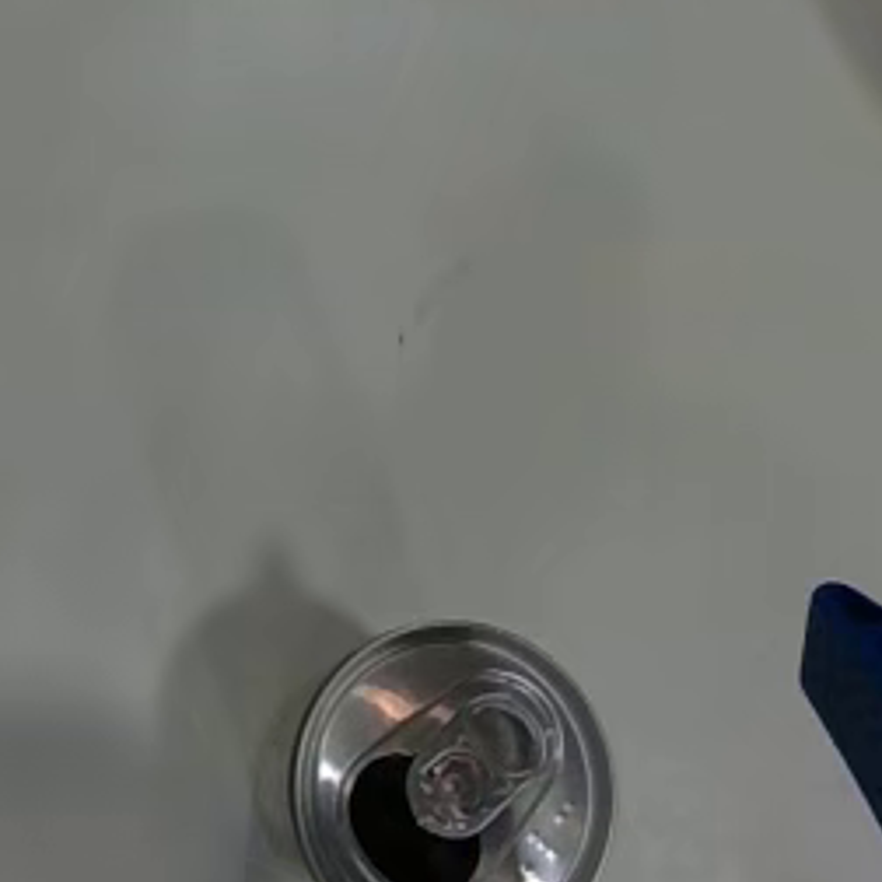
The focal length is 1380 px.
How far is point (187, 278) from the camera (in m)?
0.35
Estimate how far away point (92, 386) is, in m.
0.34
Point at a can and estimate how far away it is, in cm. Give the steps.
Pixel: (439, 789)
Edges: (292, 792), (610, 792)
Size in the image = 610 - 292 = 318 px
Physical size ≈ 5.1 cm
Depth = focal length · physical size / size in the image = 1380 · 5.1 / 318 = 22.1 cm
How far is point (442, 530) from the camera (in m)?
0.33
